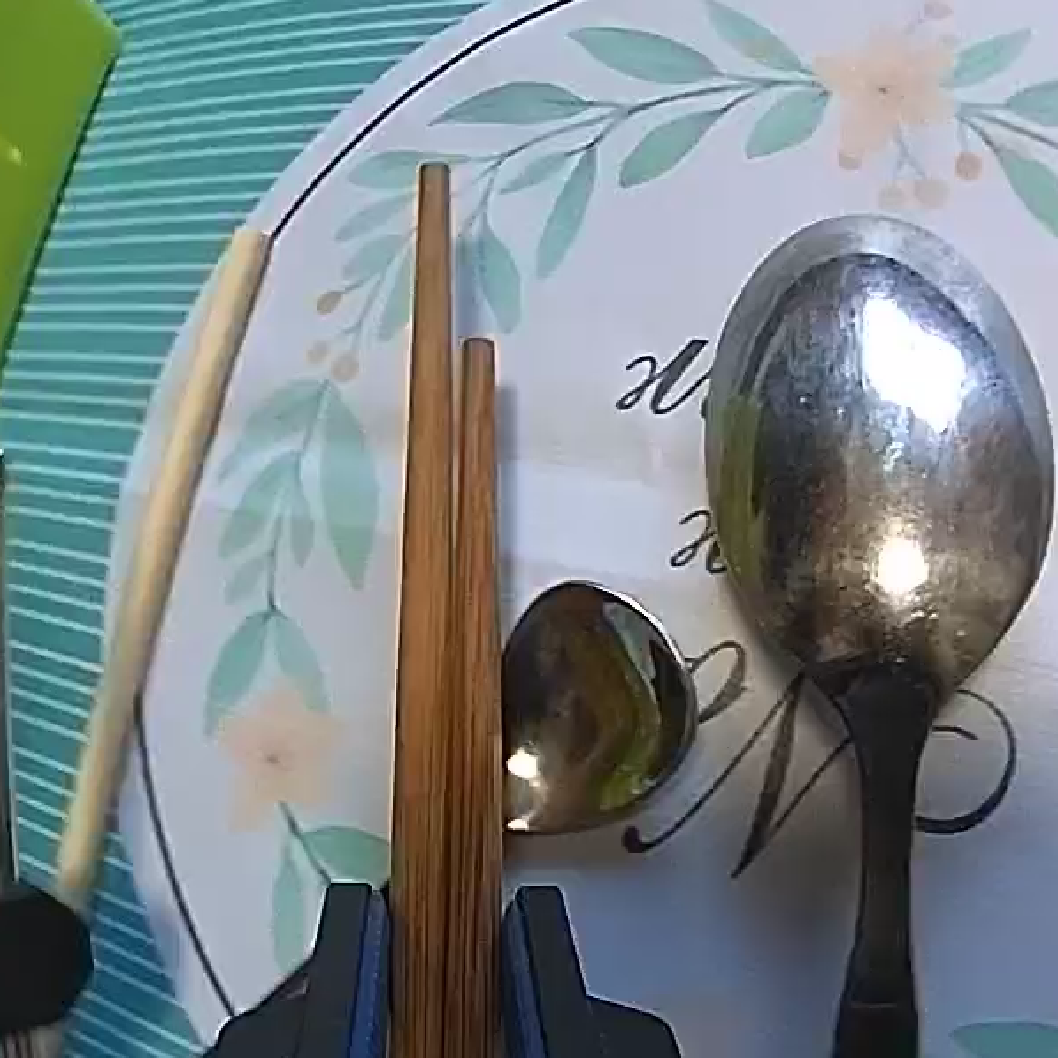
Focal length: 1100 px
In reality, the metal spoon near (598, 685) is 2.2 centimetres wide.
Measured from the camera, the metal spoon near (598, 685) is 12.3 centimetres away.
